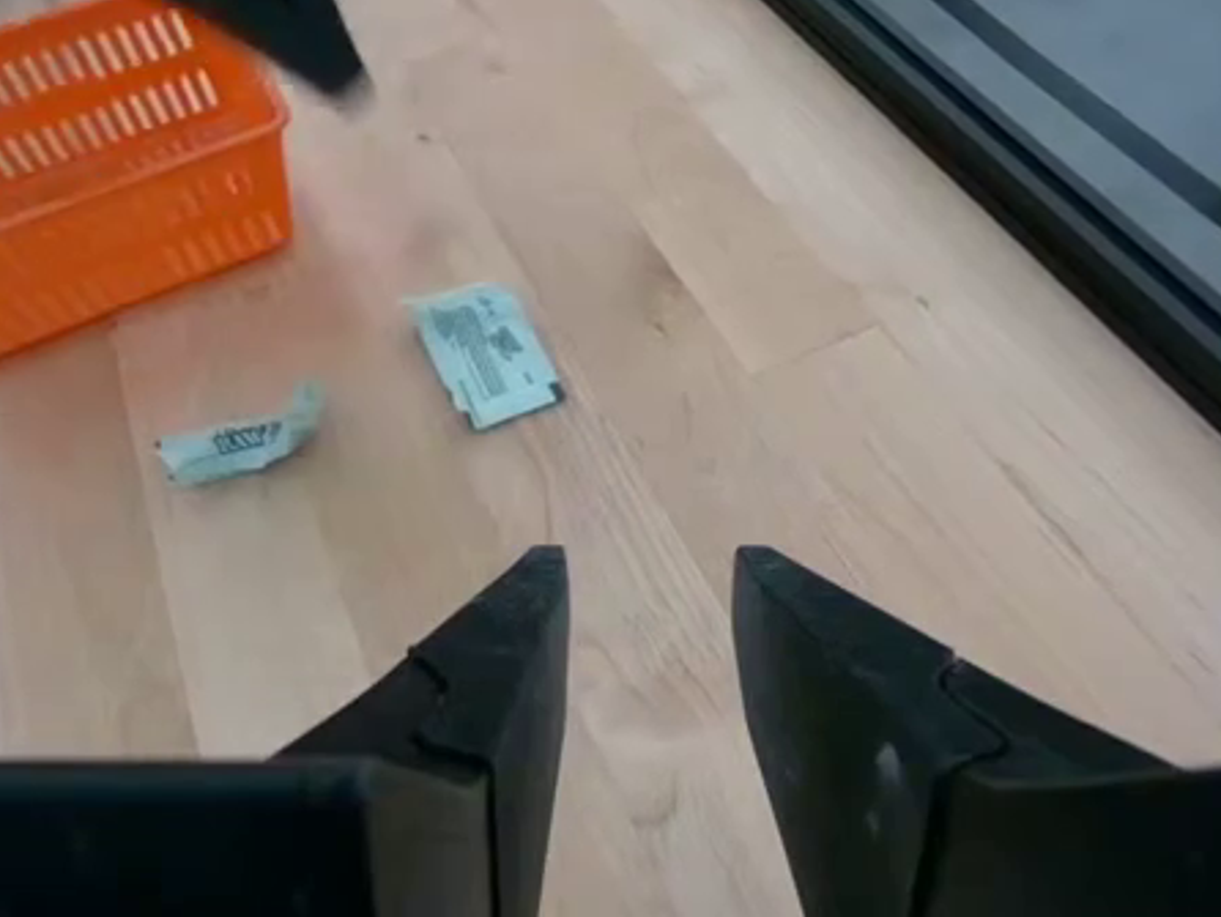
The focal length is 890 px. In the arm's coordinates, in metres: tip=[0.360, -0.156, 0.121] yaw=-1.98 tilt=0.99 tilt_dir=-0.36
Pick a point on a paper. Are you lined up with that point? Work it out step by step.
Paper: at (480, 340)
Going straight down, the gripper lands at: (645, 819)
Offset right in the picture ≈ -0.048 m
Offset up in the picture ≈ 0.147 m
Picture right, in the arm's axes = (cos(yaw), sin(yaw)) = (cos(-1.98), sin(-1.98)) = (-0.398, -0.917)
Picture up, in the arm's axes = (-sin(yaw), cos(yaw)) = (0.917, -0.398)
Move = offset right * picture right + offset up * picture up = -0.048 * (-0.398, -0.917) + 0.147 * (0.917, -0.398) = (0.154, -0.014) m
New position = tip + move = (0.360, -0.156) + (0.154, -0.014) = (0.514, -0.170) m
Distance to move = sqrt(0.154^2 + (-0.014)^2) = 0.155 m
Lined up (within 0.02 m)? 0.155 >= 0.02, so no
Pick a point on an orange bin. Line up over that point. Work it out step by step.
Orange bin: at (36, 173)
Going straight down, the gripper lands at: (645, 819)
Offset right in the picture ≈ -0.228 m
Offset up in the picture ≈ 0.238 m
Picture right, in the arm's axes = (cos(yaw), sin(yaw)) = (cos(-1.98), sin(-1.98)) = (-0.398, -0.917)
Picture up, in the arm's axes = (-sin(yaw), cos(yaw)) = (0.917, -0.398)
Move = offset right * picture right + offset up * picture up = -0.228 * (-0.398, -0.917) + 0.238 * (0.917, -0.398) = (0.309, 0.114) m
New position = tip + move = (0.360, -0.156) + (0.309, 0.114) = (0.669, -0.042) m
Distance to move = sqrt(0.309^2 + 0.114^2) = 0.329 m
Lined up already (within 0.02 m)? 0.329 >= 0.02, so no
